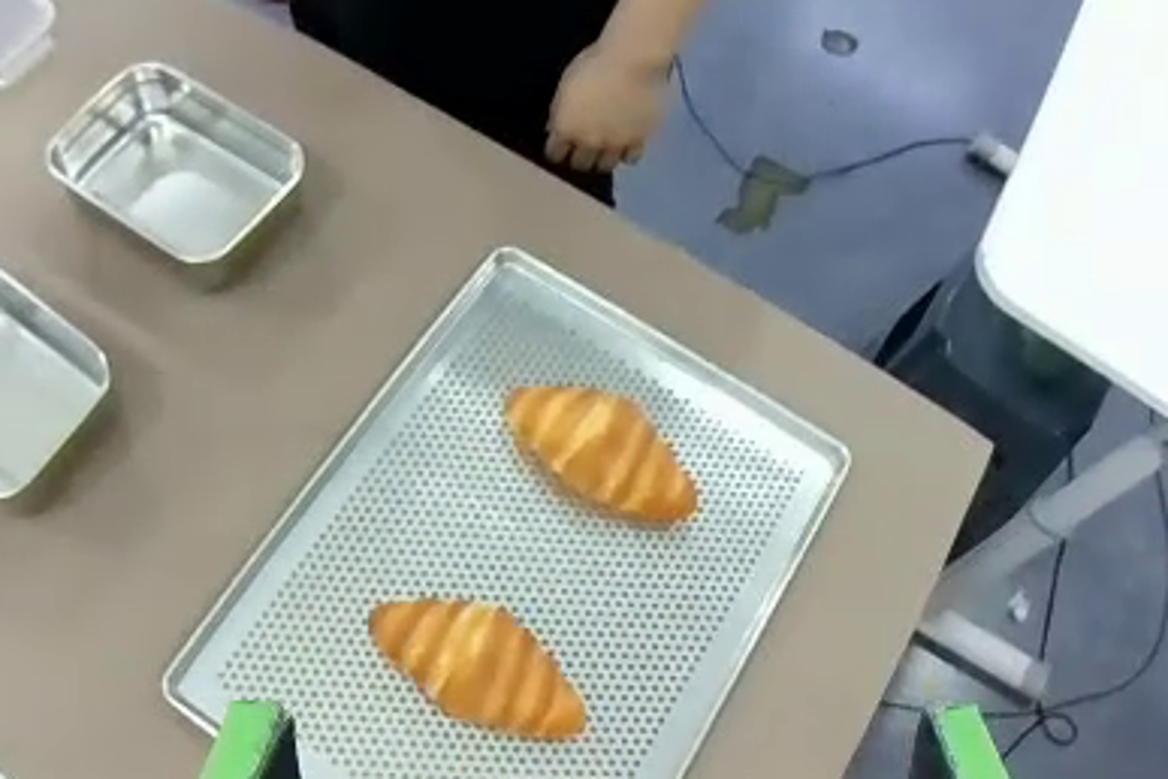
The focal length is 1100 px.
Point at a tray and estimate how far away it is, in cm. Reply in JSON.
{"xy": [671, 629], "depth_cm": 71.6}
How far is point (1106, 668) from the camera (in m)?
1.721
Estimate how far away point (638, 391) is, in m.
0.787
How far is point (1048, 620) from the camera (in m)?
1.744
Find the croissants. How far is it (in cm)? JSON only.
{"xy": [481, 665], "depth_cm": 63.9}
